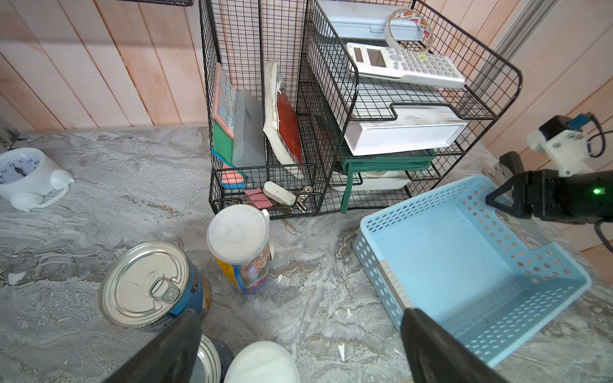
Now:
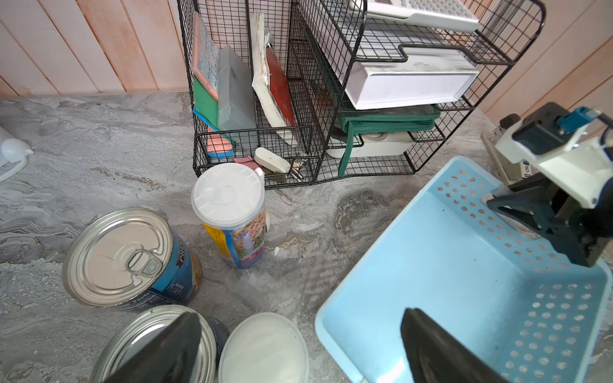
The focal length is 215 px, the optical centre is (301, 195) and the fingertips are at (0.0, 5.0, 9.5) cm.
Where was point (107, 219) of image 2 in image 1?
[136, 249]
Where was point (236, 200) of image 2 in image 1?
[244, 238]
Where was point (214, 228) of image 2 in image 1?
[224, 262]
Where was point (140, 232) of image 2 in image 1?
[162, 262]
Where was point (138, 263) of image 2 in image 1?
[159, 289]
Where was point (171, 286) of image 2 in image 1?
[185, 311]
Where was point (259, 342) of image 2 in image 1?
[258, 368]
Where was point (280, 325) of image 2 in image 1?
[277, 353]
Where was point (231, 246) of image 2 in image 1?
[238, 276]
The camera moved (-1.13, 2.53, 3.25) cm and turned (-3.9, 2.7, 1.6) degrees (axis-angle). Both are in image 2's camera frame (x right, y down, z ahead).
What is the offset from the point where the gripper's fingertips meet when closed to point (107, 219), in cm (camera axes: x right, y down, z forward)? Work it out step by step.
Same point in image 1: (136, 249)
Lens distortion: small, but non-square pixels can throw off triangulation
Depth by eye ≈ 20.7 cm
Right of the camera ≈ -18.6 cm
Down from the camera ≈ 2.1 cm
From the fingertips = (right, down, depth) - fingertips = (-18.6, 2.1, 20.7) - (0.0, 5.0, 9.5) = (-18.6, -2.9, 11.2) cm
If I closed now, would that point be between the fingertips? no
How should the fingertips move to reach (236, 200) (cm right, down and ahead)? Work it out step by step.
Same point in image 1: (244, 238)
Lens distortion: small, but non-square pixels can throw off triangulation
Depth by eye ≈ 19.7 cm
Right of the camera = (x - centre x) · depth / focal length = (236 - 301) · 19.7 / 215 = -6.0 cm
Down from the camera = (y - centre y) · depth / focal length = (200 - 195) · 19.7 / 215 = 0.5 cm
From the fingertips = (right, down, depth) - fingertips = (-6.0, 0.5, 19.7) - (0.0, 5.0, 9.5) = (-6.0, -4.5, 10.2) cm
If I closed now, would that point be between the fingertips? no
